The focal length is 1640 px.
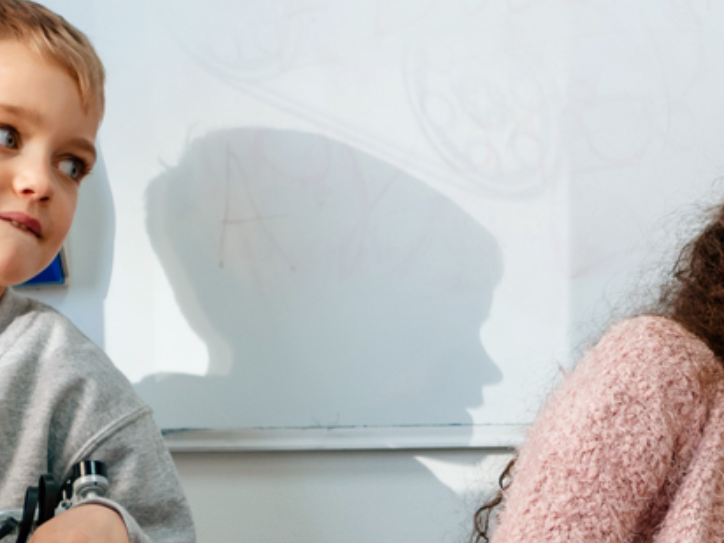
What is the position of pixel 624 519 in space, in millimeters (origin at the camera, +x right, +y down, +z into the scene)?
(188, 182, 1213)

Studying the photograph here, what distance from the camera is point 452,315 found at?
194cm

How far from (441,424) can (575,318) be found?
0.64ft

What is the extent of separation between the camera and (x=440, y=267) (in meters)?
1.94

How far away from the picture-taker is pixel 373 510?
198cm

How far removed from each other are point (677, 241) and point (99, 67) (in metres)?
0.61

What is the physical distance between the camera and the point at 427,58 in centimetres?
193

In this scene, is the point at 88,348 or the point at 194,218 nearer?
the point at 88,348

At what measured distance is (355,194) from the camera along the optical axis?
1964 mm

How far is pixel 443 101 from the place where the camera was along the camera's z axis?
1927 millimetres

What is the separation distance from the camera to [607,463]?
121cm

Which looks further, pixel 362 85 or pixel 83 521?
pixel 362 85

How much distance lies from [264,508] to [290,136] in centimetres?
43

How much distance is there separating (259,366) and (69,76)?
48 centimetres

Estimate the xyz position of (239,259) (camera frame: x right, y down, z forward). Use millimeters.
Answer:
(-124, -14, 1998)

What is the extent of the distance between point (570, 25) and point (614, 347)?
687mm

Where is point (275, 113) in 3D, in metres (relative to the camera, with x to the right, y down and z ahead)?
(-0.09, -0.18, 1.98)

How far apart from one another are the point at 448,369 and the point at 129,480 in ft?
1.44

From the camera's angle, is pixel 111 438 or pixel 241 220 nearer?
pixel 111 438

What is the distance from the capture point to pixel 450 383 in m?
1.94

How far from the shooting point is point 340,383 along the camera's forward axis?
1974mm
